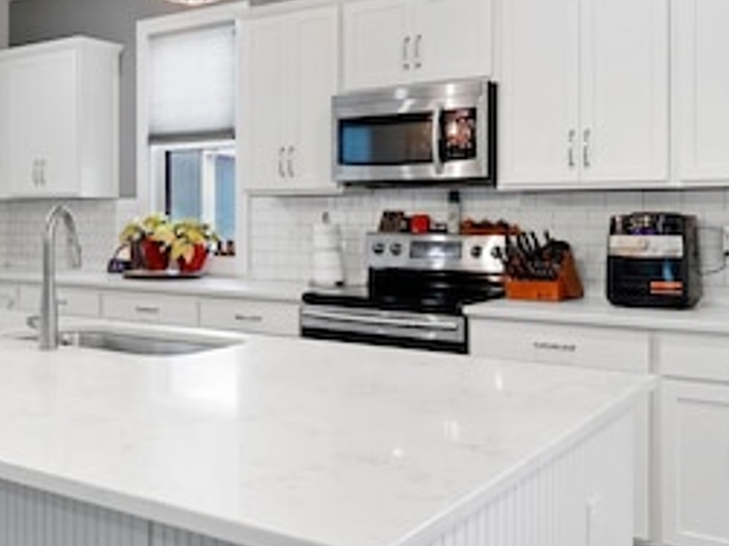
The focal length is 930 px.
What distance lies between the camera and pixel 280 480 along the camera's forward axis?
52.1 inches

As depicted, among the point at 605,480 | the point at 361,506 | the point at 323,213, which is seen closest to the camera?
the point at 361,506

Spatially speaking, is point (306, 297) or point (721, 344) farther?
point (306, 297)

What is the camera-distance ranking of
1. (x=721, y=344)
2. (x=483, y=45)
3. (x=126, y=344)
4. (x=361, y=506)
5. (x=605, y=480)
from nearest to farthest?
(x=361, y=506)
(x=605, y=480)
(x=126, y=344)
(x=721, y=344)
(x=483, y=45)

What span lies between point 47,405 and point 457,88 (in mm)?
2683

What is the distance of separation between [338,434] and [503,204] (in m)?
2.81

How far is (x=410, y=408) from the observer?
5.91ft

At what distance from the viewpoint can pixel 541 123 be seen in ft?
12.7

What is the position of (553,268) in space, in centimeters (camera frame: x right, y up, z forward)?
(74, 3, 387)

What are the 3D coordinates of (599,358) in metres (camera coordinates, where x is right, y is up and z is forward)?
(0.82, -0.30, 3.48)

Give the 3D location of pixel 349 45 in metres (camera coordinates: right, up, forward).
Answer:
(-0.08, 1.08, 4.33)

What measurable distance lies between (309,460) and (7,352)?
1.25m

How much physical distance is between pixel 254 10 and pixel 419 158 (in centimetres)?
124

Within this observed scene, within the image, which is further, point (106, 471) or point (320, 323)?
point (320, 323)

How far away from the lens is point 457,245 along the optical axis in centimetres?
404

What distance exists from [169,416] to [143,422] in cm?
6

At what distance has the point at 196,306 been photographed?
450cm

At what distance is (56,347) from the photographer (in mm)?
2413

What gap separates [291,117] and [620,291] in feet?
5.89

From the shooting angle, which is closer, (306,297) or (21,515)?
(21,515)

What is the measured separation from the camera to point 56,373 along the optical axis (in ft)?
6.81

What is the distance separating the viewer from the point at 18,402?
1781 mm

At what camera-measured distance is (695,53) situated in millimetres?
3529
